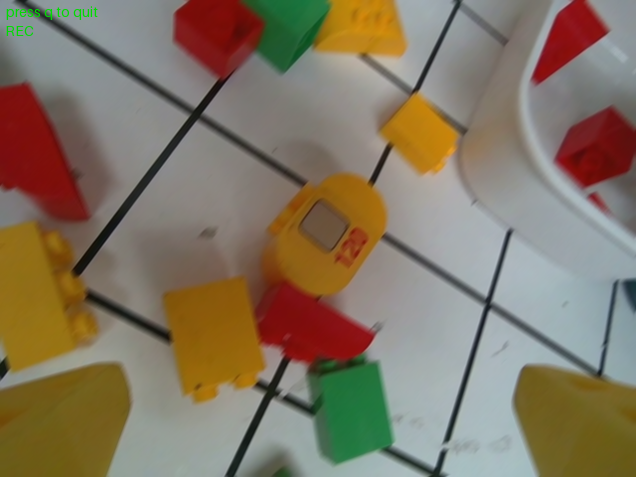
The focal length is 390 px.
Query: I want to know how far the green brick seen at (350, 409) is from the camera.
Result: Depth: 177 millimetres.
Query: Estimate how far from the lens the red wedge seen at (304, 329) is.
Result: The depth is 162 millimetres.
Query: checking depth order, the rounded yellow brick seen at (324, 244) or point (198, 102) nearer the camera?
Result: Going with the rounded yellow brick seen at (324, 244).
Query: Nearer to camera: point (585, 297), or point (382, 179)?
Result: Point (382, 179) is closer.
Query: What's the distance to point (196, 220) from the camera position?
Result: Close to 188 millimetres.
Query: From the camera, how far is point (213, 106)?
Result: Looks like 204 millimetres.
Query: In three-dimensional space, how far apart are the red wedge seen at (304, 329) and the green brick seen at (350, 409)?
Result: Looks like 47 millimetres.
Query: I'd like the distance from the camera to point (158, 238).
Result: 180 millimetres from the camera.
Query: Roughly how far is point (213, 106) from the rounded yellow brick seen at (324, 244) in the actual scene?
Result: It comes to 97 millimetres.
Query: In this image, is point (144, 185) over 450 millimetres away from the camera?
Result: No.
